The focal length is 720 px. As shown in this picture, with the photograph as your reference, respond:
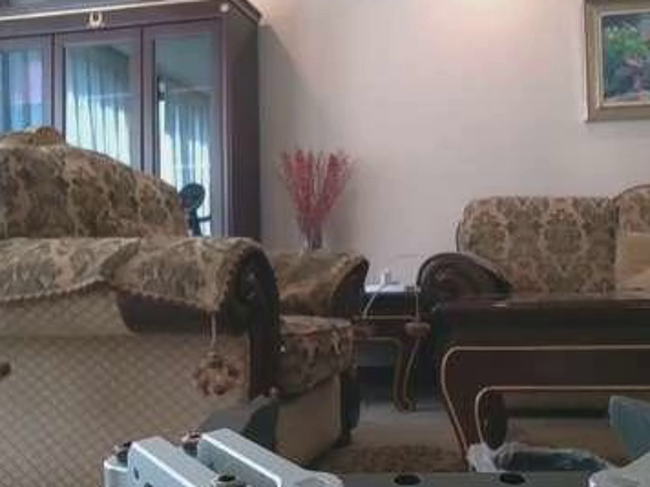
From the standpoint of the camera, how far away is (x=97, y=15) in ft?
13.031

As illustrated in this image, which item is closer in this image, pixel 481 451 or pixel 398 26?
pixel 481 451

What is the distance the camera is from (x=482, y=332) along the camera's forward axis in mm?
1643

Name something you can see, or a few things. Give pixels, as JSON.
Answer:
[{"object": "glass cabinet", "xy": [121, 101]}]

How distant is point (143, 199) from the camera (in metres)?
2.433

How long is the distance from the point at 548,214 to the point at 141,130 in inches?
83.67

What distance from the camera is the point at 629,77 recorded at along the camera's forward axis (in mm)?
3586

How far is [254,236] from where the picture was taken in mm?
3911

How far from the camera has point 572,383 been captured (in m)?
1.588

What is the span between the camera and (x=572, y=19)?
3.692 meters

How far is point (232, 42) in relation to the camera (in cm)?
385.4

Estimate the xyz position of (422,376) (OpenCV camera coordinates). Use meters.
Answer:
(0.433, 0.589, 3.145)

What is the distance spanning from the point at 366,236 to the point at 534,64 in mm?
1289

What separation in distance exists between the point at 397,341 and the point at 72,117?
2238 mm

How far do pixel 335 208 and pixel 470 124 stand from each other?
0.868 meters

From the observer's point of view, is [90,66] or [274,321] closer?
[274,321]

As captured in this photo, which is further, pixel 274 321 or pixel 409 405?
pixel 409 405

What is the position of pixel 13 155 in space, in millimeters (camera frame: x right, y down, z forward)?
(-773, -219, 1893)
